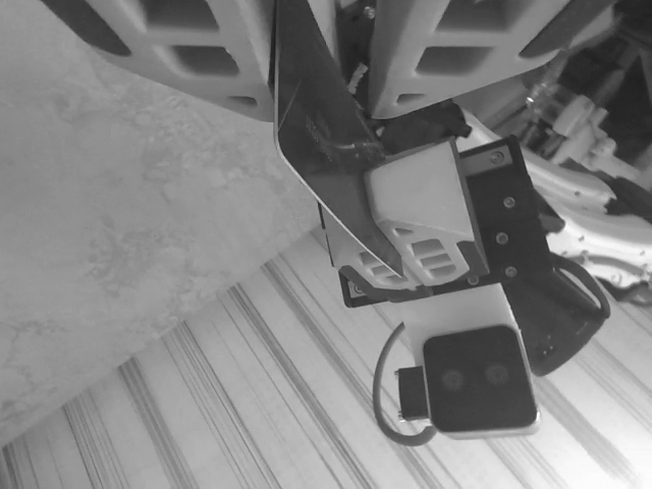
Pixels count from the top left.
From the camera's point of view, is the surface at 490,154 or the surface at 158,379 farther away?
It would be the surface at 158,379.

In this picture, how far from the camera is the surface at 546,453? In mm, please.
Looks like 576 millimeters.

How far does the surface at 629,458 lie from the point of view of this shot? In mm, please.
I'd say 565 millimeters.

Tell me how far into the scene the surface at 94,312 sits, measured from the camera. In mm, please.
506 millimeters from the camera.

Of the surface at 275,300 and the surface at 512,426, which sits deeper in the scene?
Farther: the surface at 275,300

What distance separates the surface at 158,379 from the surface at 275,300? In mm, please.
Somewhere around 239 millimeters.

